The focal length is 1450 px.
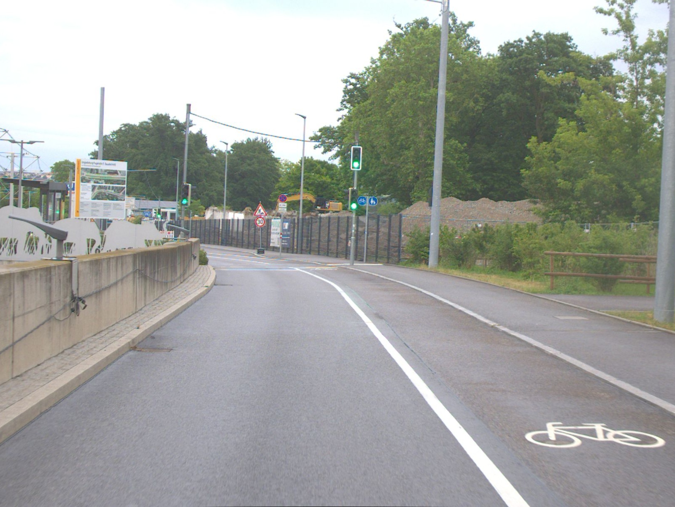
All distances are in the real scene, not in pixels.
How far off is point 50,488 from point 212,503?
3.32 feet

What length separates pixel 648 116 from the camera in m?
58.6

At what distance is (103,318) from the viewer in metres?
17.9

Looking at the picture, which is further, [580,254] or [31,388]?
[580,254]

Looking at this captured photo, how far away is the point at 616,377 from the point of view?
1475 cm

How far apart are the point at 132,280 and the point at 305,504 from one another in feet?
42.9

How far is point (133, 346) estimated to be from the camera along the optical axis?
17060mm

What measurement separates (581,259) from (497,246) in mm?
15157

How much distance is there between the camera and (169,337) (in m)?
19.2

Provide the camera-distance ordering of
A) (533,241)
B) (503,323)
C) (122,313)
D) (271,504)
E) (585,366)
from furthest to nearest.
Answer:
(533,241)
(503,323)
(122,313)
(585,366)
(271,504)

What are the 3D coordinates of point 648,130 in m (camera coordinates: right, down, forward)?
(12.53, -4.91, 58.48)

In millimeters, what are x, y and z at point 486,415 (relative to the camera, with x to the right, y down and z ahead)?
(1225, 1321, 11899)

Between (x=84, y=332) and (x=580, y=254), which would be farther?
(x=580, y=254)

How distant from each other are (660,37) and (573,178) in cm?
862

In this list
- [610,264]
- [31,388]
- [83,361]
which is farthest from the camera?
[610,264]

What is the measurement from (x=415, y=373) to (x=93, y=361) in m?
3.35

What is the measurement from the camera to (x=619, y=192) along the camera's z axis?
60.6 meters

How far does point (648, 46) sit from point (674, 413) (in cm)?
4956

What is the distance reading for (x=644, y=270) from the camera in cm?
3879

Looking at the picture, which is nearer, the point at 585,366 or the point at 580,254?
the point at 585,366

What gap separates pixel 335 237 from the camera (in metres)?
78.0

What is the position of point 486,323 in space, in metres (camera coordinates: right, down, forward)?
(2.37, 1.10, 23.00)

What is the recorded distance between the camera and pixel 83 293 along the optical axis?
1639 cm
